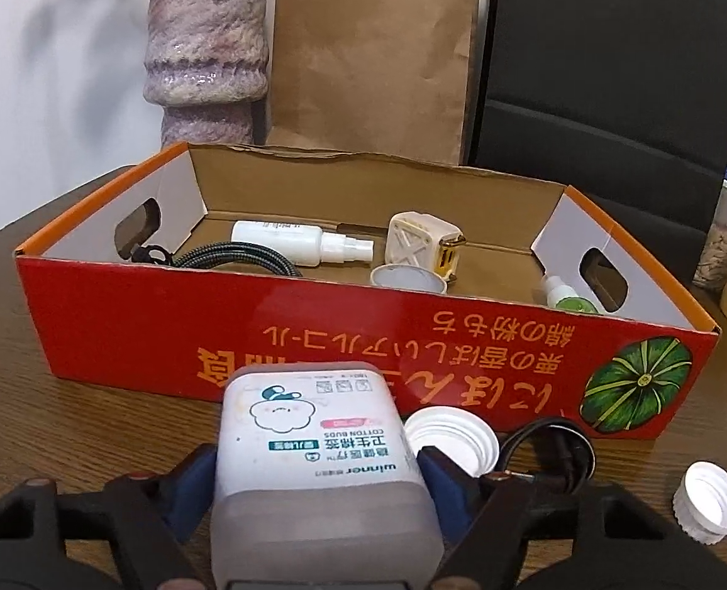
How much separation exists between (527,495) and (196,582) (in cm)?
6.8

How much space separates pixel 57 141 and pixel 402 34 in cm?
53.9

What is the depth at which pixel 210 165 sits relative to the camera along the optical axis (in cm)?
36.8

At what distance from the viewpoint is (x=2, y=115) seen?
576mm

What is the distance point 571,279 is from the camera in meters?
0.323

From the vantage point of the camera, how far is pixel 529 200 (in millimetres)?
375

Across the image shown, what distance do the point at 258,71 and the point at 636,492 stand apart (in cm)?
47.6

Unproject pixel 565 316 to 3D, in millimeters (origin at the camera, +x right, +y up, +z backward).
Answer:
(78, -7, -170)

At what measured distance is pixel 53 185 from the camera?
24.66 inches

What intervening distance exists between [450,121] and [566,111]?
11.5cm

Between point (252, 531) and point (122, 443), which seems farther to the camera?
point (122, 443)

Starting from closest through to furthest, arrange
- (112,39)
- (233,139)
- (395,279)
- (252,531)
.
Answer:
(252,531) < (395,279) < (233,139) < (112,39)

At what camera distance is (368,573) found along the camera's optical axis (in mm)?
94

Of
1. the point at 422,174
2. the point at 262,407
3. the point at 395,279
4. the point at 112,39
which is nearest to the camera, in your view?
the point at 262,407

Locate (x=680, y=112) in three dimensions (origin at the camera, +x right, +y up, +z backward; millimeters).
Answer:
(294, 173, -336)

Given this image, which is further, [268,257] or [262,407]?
[268,257]

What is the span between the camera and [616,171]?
1.235ft

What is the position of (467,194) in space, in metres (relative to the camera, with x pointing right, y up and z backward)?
(0.086, 0.084, -0.377)

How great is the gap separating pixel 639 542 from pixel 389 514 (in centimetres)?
5.8

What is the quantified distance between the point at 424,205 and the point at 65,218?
0.273 m

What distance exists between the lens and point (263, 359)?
185 millimetres

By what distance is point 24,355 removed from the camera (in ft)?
0.690

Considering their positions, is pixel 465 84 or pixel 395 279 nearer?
pixel 395 279
